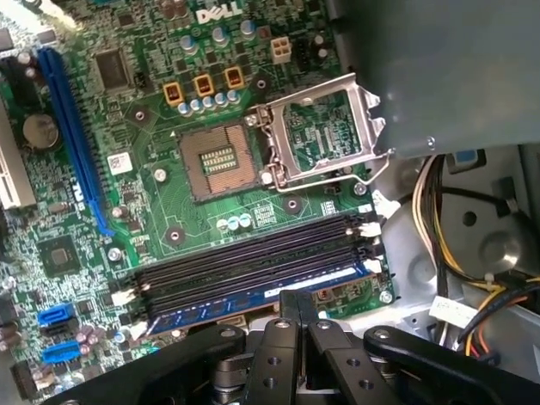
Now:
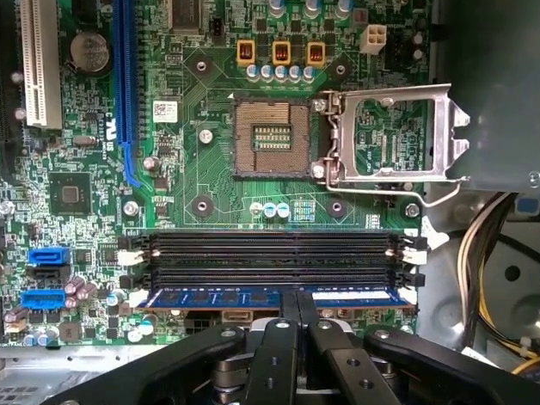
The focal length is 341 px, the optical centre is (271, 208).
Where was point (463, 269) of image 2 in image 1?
[422, 227]
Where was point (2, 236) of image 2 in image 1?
[11, 307]
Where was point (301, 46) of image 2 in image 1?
[221, 73]
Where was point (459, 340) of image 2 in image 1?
[437, 291]
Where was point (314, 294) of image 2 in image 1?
[292, 286]
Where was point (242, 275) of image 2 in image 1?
[226, 286]
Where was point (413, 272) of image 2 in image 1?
[376, 243]
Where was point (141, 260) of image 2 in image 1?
[133, 296]
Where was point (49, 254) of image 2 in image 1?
[55, 313]
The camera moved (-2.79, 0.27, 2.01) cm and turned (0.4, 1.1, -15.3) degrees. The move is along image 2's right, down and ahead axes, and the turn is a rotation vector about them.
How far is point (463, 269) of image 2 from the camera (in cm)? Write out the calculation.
Match in image 1: (422, 227)
Lens distortion: small
Corrected for the turn = (422, 227) rotated by (-0.4, -1.1, 15.3) degrees = (404, 267)
Disparity in x = 404 - 463 = -59 px
Pixels from centre = 404 - 271 = 133 px
Depth = (focal length × move right - pixels from centre × move ahead) / disparity = (341 × (-2.79) - 133 × 2.01) / (-59) = (-951.39 - 267.33) / (-59) = -1218.72 / (-59) = 20.7 cm
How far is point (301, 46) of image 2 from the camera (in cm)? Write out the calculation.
Match in image 1: (221, 73)
Lens distortion: small
Corrected for the turn = (221, 73) rotated by (-0.4, -1.1, 15.3) degrees = (252, 66)
Disparity in x = 252 - 301 = -49 px
Pixels from centre = 252 - 271 = -19 px
Depth = (focal length × move right - pixels from centre × move ahead) / disparity = (341 × (-2.79) - (-19) × 2.01) / (-49) = (-951.39 - (-38.19)) / (-49) = -913.2 / (-49) = 18.6 cm
